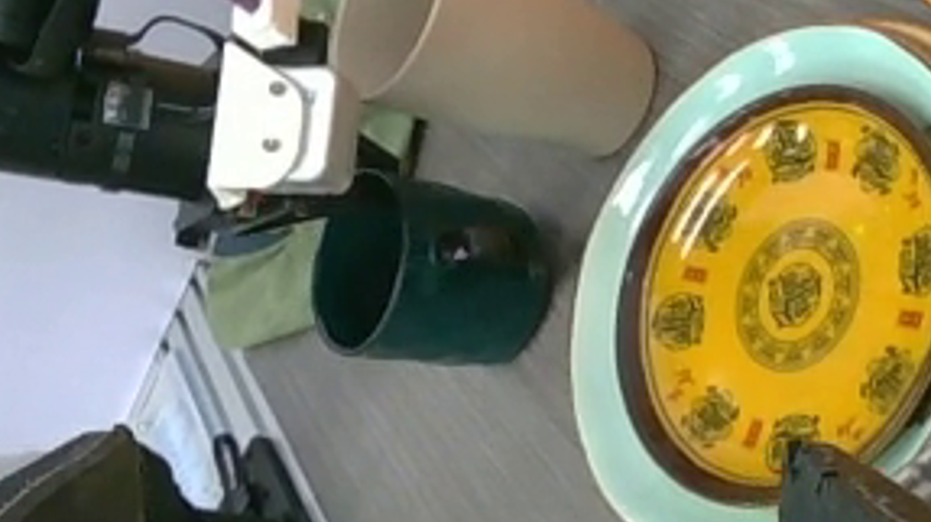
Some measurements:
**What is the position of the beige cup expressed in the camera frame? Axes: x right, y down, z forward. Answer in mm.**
(-9, -110, 507)

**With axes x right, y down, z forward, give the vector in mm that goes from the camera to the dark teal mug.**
(-20, -17, 567)

